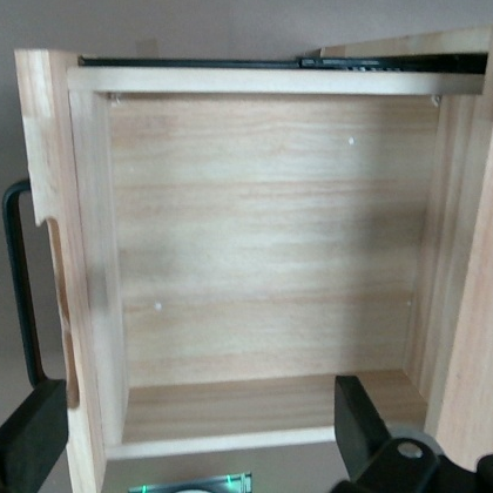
The TCP must translate sideways to align with the black bar handle located at (24, 281), by 13.0 centimetres left.
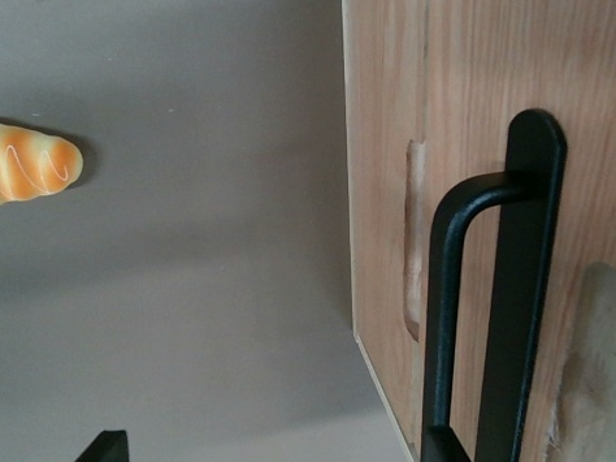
The TCP must translate sideways to align with the shut drawer located at (516, 87), by 8.1 centimetres right.
